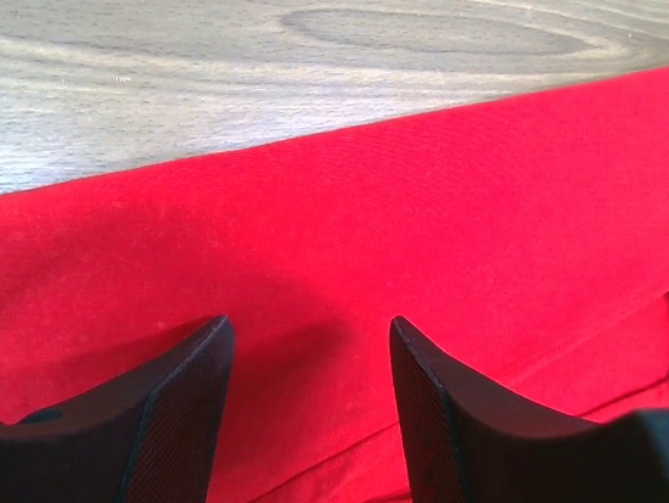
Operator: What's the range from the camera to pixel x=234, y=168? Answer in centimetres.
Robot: 15.0
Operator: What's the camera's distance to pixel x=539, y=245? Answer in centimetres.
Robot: 20.6
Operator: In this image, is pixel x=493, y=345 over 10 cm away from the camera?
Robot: Yes
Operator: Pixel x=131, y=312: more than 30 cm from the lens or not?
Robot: No
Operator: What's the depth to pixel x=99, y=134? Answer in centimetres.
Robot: 13.7
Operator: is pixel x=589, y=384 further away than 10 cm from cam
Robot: Yes
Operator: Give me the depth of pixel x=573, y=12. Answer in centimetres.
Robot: 22.5
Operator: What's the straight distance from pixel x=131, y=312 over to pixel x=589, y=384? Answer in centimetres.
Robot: 20.2
